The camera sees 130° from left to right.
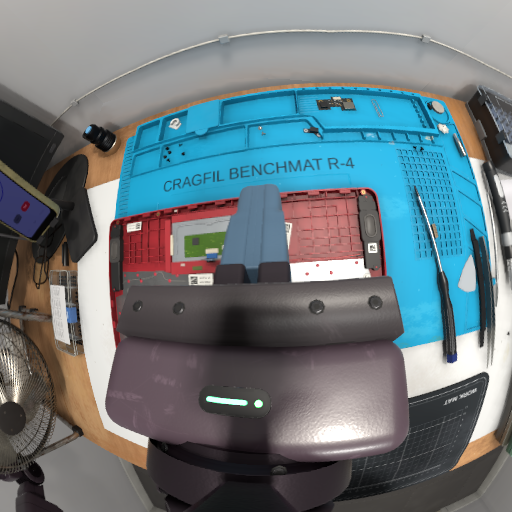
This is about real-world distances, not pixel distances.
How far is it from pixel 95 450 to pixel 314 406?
1834 millimetres

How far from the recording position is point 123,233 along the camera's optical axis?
0.233 metres

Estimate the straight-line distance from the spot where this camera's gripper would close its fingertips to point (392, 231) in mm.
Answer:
133

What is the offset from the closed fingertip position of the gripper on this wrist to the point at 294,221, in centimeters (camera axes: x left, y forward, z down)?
(-2.9, 6.9, -0.5)

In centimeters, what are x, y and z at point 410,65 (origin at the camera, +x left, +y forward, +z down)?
(-18.9, 15.9, -23.3)

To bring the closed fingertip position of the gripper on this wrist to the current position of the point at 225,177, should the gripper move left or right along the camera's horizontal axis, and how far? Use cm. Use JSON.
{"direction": "left", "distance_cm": 3.6}

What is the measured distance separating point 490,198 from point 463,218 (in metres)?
0.069

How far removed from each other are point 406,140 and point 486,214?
13.2 cm

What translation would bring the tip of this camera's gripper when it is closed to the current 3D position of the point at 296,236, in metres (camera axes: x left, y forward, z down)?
(-0.031, 0.068, 0.009)

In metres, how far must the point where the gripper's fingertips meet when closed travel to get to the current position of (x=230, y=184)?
0.102

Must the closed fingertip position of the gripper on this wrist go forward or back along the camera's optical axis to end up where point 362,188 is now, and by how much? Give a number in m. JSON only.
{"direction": "forward", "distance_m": 0.052}

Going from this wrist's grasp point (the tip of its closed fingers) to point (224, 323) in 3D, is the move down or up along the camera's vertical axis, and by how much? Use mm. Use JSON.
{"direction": "down", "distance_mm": 46}

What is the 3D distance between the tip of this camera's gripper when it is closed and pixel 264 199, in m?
0.024

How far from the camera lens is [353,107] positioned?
0.193m

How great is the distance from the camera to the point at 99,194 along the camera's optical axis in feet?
0.845

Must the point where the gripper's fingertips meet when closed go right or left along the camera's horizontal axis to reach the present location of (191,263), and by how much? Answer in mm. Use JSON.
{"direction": "left", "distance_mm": 67}

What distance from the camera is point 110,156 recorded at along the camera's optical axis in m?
0.265

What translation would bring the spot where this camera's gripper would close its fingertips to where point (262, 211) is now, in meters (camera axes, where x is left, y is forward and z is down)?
(0.002, -0.028, 0.006)

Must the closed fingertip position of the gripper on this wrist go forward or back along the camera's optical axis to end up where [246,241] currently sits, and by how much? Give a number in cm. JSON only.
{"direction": "back", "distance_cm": 3.8}

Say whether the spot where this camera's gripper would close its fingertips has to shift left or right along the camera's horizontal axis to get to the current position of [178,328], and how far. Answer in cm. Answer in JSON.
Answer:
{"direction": "left", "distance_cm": 2.9}
